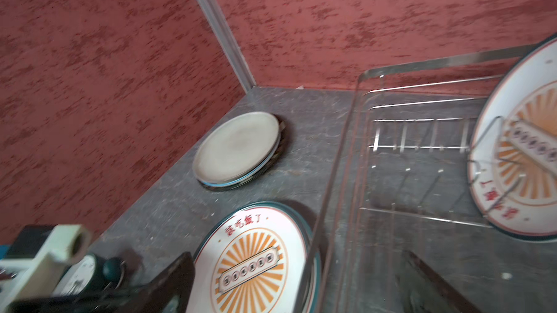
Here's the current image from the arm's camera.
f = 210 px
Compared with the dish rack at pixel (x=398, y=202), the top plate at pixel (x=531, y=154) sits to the right in the photo.
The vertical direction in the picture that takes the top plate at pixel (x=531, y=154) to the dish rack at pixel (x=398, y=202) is down.
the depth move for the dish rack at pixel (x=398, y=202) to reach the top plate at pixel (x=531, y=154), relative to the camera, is closer
